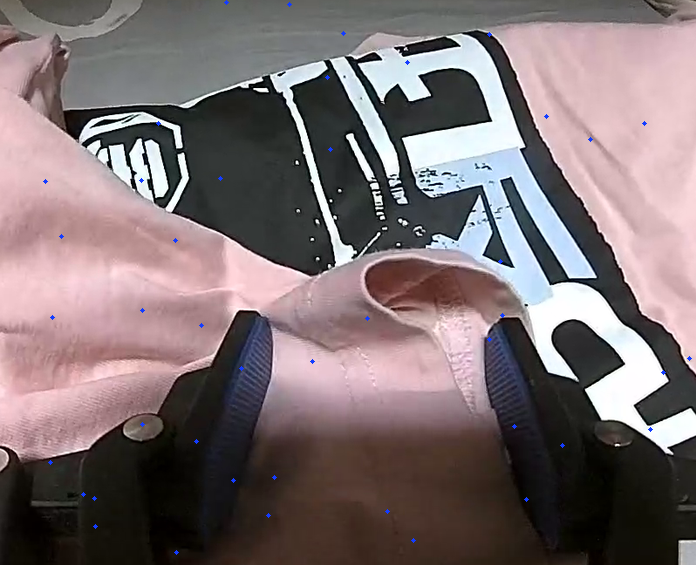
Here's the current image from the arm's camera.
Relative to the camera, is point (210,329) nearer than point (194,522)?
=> No
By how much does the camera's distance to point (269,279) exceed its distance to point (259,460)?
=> About 2.9 cm
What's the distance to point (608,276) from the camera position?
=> About 13.9 cm
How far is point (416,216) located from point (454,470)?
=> About 7.1 cm
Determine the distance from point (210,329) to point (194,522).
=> About 5.6 cm
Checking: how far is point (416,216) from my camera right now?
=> About 14.5 cm
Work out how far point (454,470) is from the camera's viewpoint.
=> About 10.0 cm
